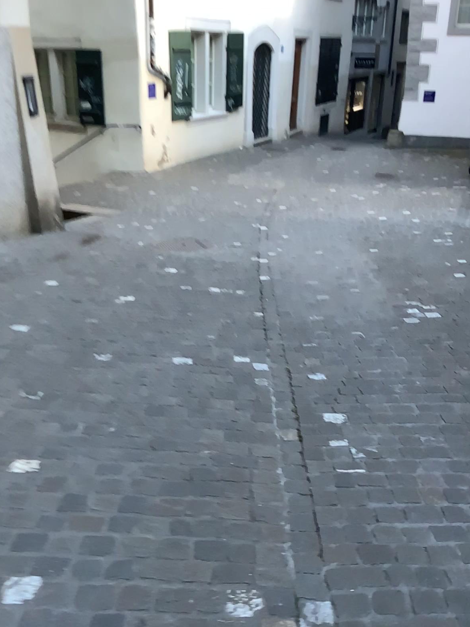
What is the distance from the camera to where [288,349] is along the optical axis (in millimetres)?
3782

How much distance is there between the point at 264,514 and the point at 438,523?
570 mm

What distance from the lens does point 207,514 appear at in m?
2.15

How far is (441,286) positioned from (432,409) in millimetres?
2243

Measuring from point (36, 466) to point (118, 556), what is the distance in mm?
609

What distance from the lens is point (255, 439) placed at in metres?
2.70

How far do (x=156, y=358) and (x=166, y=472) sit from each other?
1211 millimetres

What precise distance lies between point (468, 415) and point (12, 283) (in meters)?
3.49

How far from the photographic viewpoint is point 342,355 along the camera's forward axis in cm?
367

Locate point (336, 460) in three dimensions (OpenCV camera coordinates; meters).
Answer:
(0.40, 0.58, 2.53)

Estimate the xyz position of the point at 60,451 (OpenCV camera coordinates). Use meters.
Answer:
(-0.68, 0.54, 2.48)

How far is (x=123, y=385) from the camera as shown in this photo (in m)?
3.16

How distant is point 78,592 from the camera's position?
1.76 meters

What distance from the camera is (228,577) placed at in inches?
73.1

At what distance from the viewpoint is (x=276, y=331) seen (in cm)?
410

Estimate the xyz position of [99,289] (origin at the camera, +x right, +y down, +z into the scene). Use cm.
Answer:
(-103, -18, 483)

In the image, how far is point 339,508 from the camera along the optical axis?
2213mm
